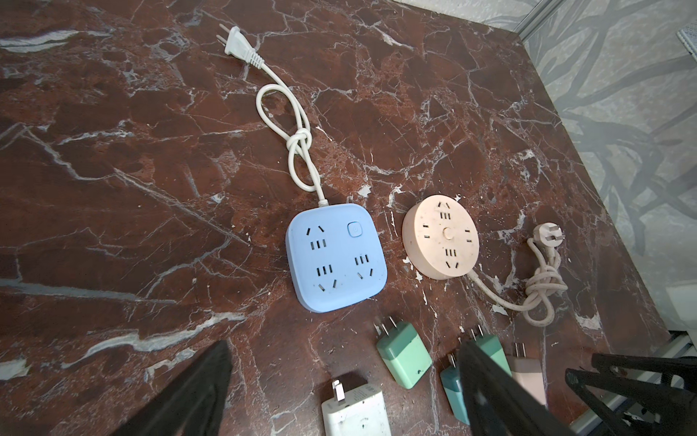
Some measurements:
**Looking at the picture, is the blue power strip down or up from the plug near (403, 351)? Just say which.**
up

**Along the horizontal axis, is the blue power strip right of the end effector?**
no

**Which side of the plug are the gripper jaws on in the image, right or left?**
left

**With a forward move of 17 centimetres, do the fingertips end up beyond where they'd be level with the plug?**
yes

